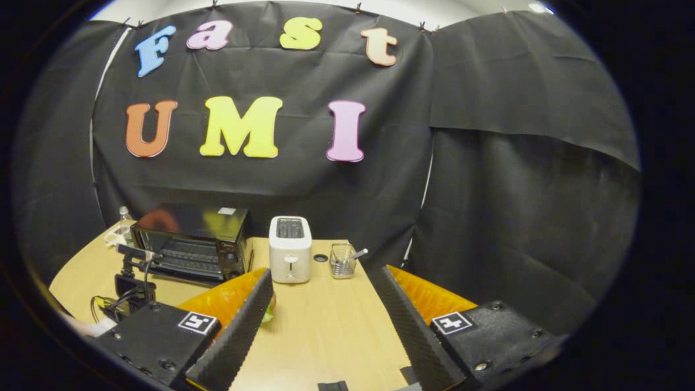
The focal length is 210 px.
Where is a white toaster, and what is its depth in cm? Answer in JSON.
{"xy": [288, 226], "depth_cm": 67.0}
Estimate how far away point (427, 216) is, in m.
1.004
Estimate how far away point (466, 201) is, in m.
0.737
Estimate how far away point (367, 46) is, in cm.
81.5
